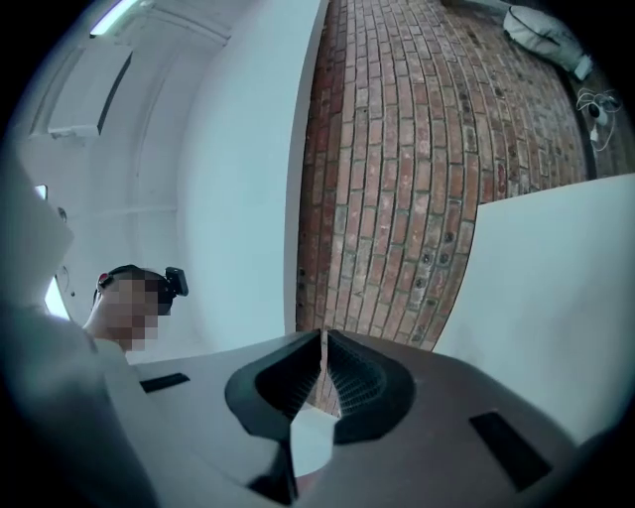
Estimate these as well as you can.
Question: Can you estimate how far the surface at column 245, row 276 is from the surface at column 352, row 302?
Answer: The surface at column 245, row 276 lies at a distance from the surface at column 352, row 302 of about 541 millimeters.

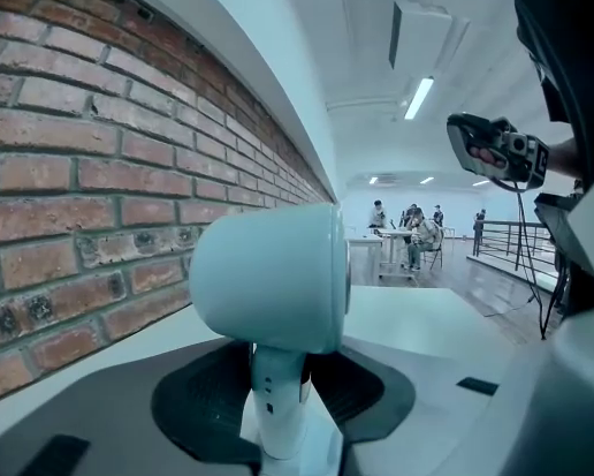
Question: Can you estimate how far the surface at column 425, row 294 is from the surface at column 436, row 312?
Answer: The surface at column 425, row 294 lies at a distance from the surface at column 436, row 312 of about 90 millimeters.

